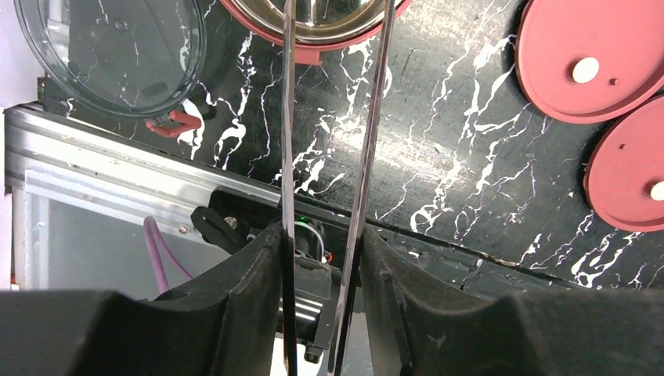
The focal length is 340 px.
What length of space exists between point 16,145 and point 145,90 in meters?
0.176

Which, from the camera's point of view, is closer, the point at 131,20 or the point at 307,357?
the point at 307,357

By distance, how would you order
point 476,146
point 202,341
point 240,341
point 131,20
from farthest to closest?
point 476,146 > point 131,20 > point 240,341 > point 202,341

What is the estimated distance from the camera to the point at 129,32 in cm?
29.1

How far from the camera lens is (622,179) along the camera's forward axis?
0.343 metres

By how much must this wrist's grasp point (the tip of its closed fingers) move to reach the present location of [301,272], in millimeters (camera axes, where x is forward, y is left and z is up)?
(106, 16, -44)

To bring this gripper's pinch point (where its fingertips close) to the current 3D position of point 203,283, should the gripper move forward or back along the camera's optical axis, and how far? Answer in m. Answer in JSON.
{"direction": "back", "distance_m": 0.066}

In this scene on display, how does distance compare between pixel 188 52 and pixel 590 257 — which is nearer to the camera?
pixel 188 52

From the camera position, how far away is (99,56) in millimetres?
300

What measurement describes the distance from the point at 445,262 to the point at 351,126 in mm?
197

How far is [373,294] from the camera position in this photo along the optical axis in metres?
0.104

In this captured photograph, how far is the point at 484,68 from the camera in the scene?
30.4 cm

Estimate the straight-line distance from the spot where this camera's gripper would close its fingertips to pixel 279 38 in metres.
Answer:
0.131

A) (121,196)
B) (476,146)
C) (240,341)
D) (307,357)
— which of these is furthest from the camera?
(121,196)

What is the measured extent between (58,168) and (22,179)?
0.044 meters

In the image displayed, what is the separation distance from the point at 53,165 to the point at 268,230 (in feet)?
1.127

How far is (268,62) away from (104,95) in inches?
6.04

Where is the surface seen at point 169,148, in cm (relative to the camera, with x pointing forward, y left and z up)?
(34.1, 15.8, 4.3)

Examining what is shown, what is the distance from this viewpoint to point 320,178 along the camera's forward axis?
35.1 centimetres

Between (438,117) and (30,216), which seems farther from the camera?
(30,216)

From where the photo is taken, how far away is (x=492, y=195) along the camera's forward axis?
35.6cm

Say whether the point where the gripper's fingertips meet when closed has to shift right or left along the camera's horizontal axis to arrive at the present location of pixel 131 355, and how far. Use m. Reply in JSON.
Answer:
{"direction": "left", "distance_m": 0.020}

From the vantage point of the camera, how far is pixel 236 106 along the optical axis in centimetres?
32.2

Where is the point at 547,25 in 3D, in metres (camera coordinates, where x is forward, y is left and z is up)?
(0.286, -0.190, 0.142)

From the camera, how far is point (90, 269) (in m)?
0.407

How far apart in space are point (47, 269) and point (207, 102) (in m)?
0.301

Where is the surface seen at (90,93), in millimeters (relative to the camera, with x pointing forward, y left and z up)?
(294, 207, 86)
